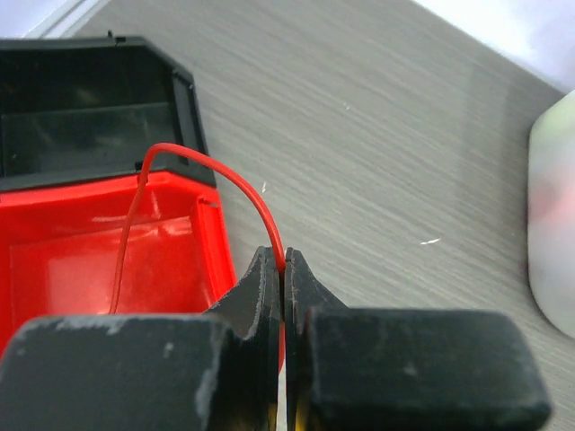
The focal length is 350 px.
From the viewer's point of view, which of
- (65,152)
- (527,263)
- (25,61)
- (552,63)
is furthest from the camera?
(552,63)

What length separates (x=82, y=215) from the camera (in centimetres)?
25.8

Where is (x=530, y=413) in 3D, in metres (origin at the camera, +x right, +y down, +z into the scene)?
(0.020, 0.016, 0.029)

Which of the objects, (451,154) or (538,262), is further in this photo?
(451,154)

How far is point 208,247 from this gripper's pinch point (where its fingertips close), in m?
0.136

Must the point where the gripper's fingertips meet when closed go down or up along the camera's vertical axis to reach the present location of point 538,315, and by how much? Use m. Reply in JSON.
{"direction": "down", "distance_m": 0.088}

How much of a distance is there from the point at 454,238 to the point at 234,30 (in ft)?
1.118

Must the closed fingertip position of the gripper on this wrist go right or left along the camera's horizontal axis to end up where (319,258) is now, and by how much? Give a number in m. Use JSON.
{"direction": "right", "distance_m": 0.033}

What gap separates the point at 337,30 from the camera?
1.446 feet

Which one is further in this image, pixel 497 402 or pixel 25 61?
pixel 25 61

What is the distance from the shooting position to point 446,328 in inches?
1.33

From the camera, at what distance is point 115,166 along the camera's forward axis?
24.1 cm

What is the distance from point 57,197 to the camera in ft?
0.745

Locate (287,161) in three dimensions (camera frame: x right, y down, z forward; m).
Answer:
(0.000, -0.058, 0.364)

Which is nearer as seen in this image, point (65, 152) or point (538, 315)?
point (65, 152)

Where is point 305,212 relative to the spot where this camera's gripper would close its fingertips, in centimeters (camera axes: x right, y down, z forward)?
(2.0, -2.3, 20.1)

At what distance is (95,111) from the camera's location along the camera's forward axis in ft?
1.079

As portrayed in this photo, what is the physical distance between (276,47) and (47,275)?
1.080 ft

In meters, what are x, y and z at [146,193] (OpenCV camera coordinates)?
(-0.102, -0.017, 0.254)

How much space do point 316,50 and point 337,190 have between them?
182mm

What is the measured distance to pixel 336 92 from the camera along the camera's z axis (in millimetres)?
408

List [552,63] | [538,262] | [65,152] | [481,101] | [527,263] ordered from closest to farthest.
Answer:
[65,152], [538,262], [527,263], [481,101], [552,63]

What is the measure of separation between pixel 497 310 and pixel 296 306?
1.192 feet

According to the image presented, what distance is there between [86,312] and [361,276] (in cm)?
24.1

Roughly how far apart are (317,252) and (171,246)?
0.442 ft

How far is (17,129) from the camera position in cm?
30.4

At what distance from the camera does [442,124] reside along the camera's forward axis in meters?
0.432
